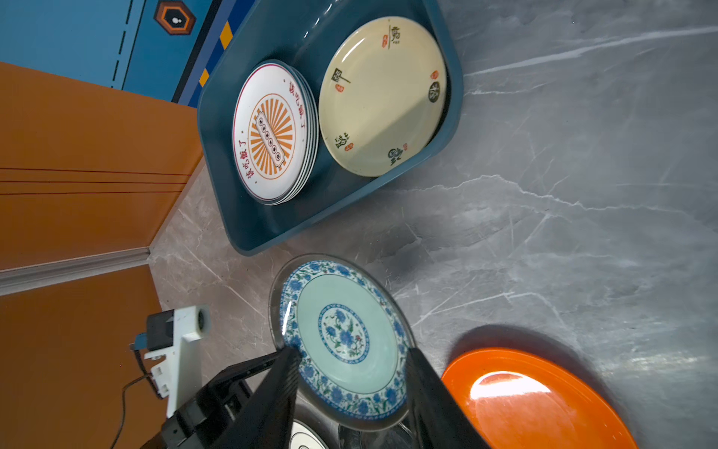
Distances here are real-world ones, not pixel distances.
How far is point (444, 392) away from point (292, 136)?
0.321 m

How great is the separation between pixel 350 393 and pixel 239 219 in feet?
0.915

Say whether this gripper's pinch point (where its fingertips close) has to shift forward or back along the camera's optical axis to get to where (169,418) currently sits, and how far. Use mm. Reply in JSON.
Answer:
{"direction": "forward", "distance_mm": 100}

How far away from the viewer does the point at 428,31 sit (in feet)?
0.774

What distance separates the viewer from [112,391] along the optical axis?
647 mm

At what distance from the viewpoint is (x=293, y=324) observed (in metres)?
0.233

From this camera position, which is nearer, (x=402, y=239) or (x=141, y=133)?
(x=402, y=239)

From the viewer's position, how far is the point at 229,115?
1.341ft

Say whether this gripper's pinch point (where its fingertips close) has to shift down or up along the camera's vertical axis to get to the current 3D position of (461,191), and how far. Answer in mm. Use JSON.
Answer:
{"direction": "up", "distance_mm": 74}

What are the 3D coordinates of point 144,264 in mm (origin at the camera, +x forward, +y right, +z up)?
(809, -661, -142)

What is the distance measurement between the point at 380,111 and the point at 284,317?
22.7cm

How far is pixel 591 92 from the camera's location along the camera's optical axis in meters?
0.194

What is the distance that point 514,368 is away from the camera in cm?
23.5

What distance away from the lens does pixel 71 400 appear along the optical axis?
1.967ft

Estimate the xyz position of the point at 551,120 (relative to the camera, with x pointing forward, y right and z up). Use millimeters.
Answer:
(209, 167, 75)

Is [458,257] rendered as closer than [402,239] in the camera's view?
Yes

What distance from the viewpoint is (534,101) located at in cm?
21.4

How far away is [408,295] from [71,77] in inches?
20.20

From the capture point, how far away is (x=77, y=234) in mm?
614

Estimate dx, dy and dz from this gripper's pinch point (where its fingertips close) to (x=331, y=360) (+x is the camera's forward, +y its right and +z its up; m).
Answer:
(0.128, -0.016, -0.068)

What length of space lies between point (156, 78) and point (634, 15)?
544 millimetres

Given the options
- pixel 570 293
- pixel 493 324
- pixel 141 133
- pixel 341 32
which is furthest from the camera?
pixel 141 133

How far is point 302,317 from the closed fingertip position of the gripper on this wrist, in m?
0.145

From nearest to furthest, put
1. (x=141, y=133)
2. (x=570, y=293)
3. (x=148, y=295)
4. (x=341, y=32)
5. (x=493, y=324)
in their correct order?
(x=570, y=293) → (x=493, y=324) → (x=341, y=32) → (x=141, y=133) → (x=148, y=295)

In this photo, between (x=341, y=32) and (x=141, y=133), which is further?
(x=141, y=133)

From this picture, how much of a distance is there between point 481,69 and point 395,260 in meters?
0.202

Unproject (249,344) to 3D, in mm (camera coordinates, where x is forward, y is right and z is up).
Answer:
(502, -200, -236)
